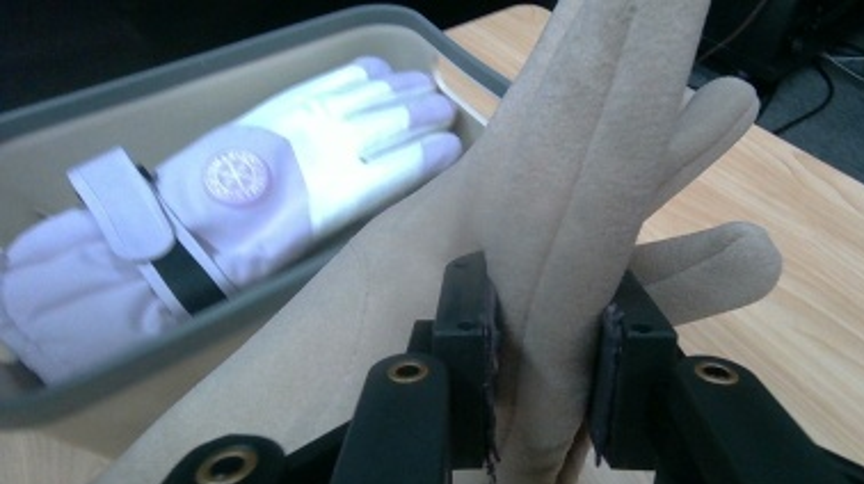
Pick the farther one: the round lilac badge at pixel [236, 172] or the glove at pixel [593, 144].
It would be the round lilac badge.
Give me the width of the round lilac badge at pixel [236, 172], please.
Somewhere near 29 millimeters.
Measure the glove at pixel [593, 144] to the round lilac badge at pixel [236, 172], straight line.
Roughly 214 millimeters.
